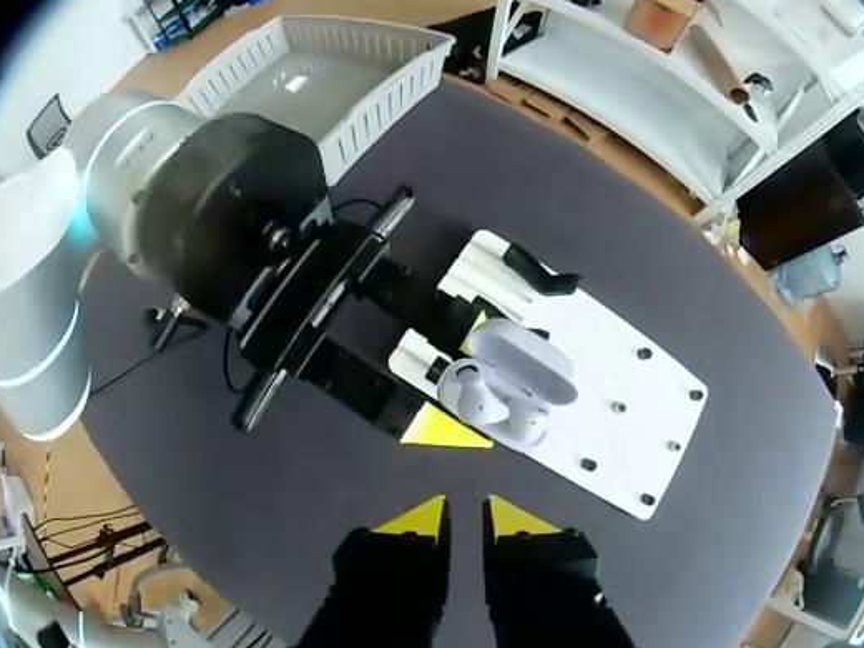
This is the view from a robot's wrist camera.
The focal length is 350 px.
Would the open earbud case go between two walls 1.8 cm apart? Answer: No.
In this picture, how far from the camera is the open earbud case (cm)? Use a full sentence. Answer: The range from the camera to the open earbud case is 13.6 cm.
